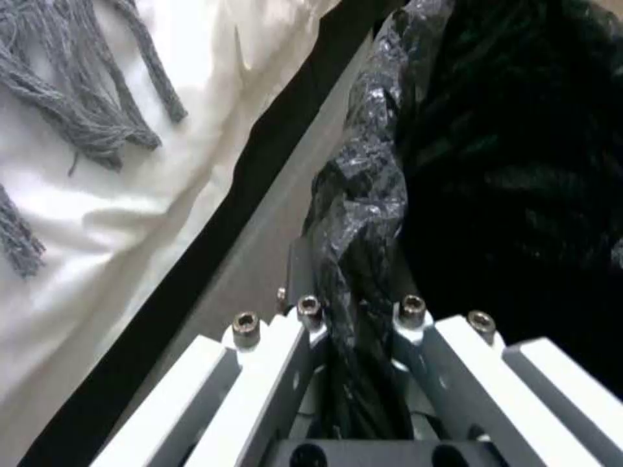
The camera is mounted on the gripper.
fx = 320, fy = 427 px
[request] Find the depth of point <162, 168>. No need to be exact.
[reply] Roughly 27 centimetres
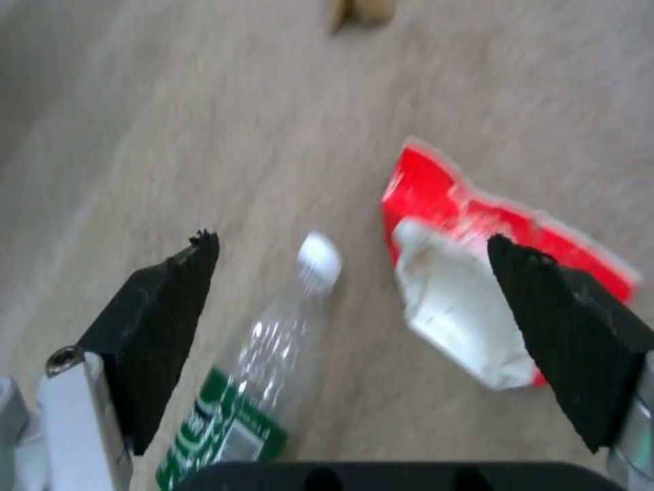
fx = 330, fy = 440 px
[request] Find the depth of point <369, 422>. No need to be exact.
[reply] Roughly 23 centimetres
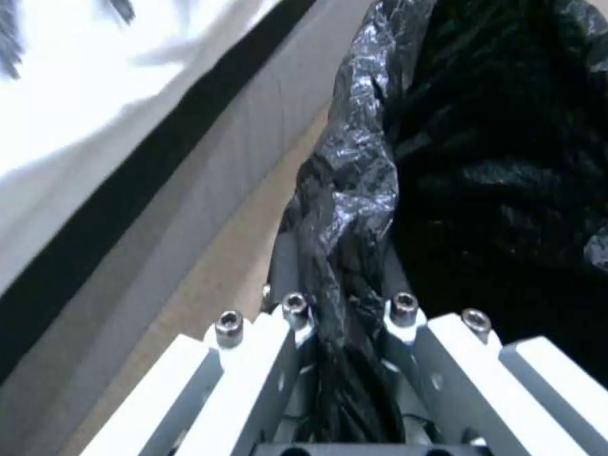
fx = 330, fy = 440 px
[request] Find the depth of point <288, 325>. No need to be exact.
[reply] Roughly 8 centimetres
